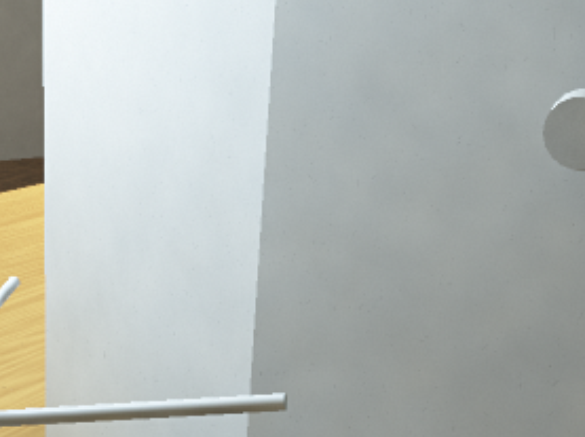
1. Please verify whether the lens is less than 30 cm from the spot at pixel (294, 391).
no
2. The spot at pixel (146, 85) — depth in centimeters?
Roughly 50.5 cm from the viewpoint.
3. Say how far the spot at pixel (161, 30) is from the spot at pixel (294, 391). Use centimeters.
I'd say 18.9 cm.
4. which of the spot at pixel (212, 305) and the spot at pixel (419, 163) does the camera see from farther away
The spot at pixel (212, 305), it's more distant.
